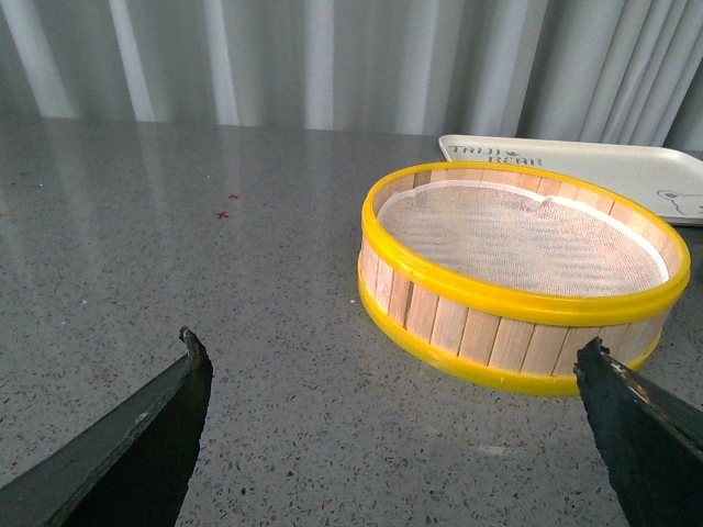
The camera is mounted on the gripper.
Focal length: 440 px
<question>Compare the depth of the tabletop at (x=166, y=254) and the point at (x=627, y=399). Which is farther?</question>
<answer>The tabletop at (x=166, y=254)</answer>
